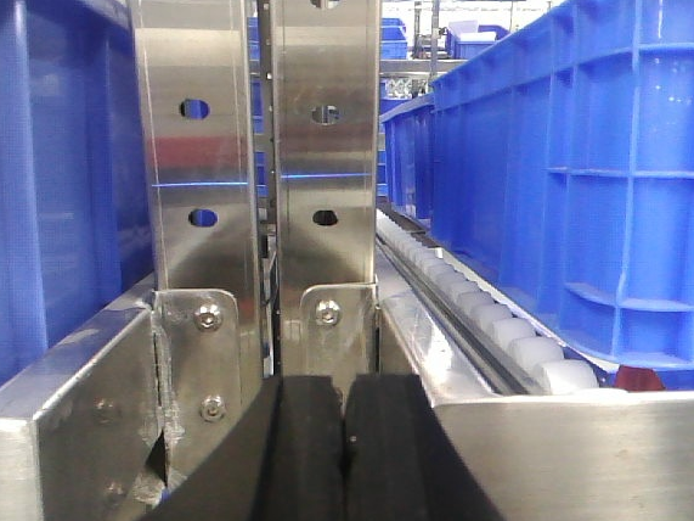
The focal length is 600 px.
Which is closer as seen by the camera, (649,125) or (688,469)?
(688,469)

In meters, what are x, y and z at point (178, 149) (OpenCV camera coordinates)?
(-0.071, -0.047, 0.250)

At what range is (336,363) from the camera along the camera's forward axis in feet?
0.96

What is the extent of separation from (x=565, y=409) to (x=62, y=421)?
153 mm

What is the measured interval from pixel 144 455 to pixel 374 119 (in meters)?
0.18

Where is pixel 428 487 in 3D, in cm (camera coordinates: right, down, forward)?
(1.0, 2.9, 7.8)

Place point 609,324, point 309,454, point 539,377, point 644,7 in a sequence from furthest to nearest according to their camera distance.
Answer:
1. point 539,377
2. point 609,324
3. point 644,7
4. point 309,454

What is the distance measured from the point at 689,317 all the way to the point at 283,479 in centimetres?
21.7

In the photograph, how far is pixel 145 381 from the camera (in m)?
0.28

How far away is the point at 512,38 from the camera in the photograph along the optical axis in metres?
0.37

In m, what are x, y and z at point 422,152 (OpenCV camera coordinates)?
(0.080, -0.115, 0.643)

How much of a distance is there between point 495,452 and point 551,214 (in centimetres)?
15.4

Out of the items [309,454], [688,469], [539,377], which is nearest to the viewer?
[309,454]

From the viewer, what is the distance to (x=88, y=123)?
0.30 metres

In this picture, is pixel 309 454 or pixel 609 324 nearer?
pixel 309 454

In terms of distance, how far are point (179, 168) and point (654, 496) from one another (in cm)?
20.7

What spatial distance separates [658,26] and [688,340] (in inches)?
4.82

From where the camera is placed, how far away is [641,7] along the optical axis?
0.23m

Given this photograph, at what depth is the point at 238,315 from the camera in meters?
0.28

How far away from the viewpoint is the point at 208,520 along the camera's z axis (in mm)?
69

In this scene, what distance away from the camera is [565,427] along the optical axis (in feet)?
0.59

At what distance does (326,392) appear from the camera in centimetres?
10.3

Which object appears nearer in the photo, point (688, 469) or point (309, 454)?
point (309, 454)
